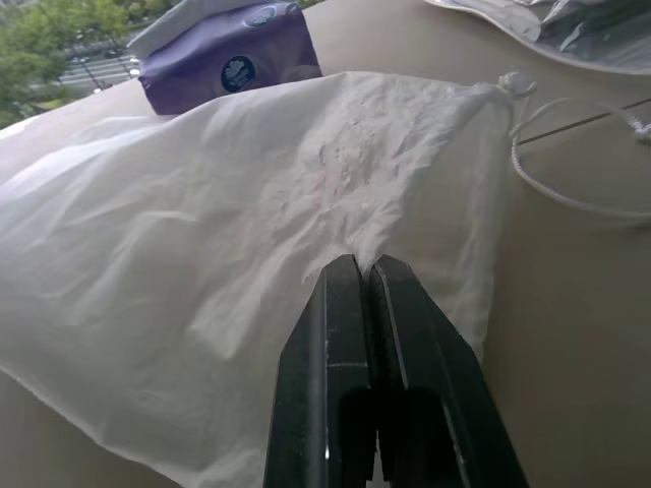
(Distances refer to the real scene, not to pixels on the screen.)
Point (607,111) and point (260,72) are 186 mm apart.
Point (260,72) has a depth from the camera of 243 mm.
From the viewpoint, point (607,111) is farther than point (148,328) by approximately 70 mm.
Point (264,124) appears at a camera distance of 166 mm.
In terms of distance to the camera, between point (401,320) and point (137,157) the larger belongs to point (137,157).
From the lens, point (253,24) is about 238 mm away.
